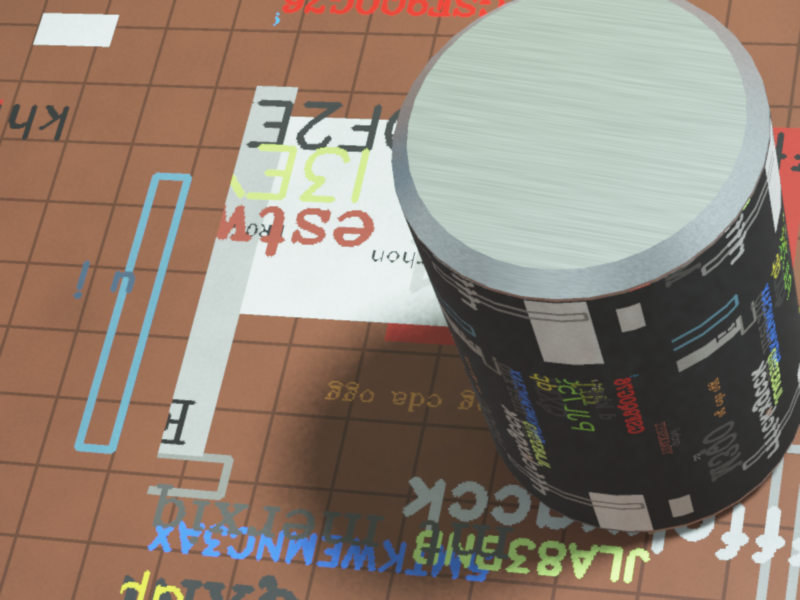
<question>Kindly provide the distance between point (780, 128) and the can at (609, 253). Measure in m.</question>
<answer>0.152</answer>
<question>Let me know the depth of point (502, 273). Measure in m.</question>
<answer>0.438</answer>
<question>Which has more distance from the camera: point (732, 169) or point (40, 113)?</question>
<answer>point (40, 113)</answer>
